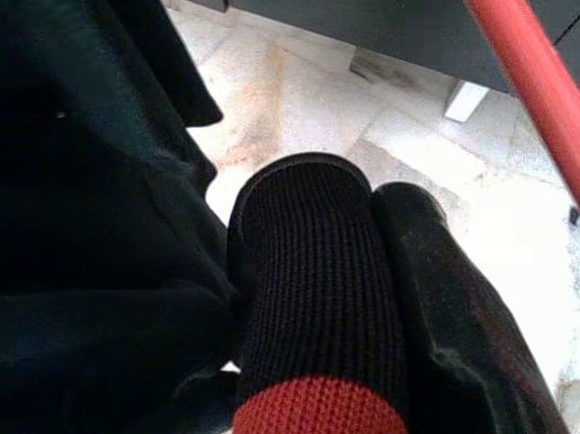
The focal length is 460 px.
pixel (x=311, y=272) depth estimate ... 2.3 inches.
pixel (x=342, y=138) depth estimate ... 31.1 inches.
pixel (x=560, y=142) depth estimate ... 2.4 inches.
pixel (x=503, y=174) depth estimate ... 30.3 inches.
pixel (x=573, y=104) depth estimate ... 2.4 inches.
pixel (x=572, y=260) depth estimate ... 28.8 inches.
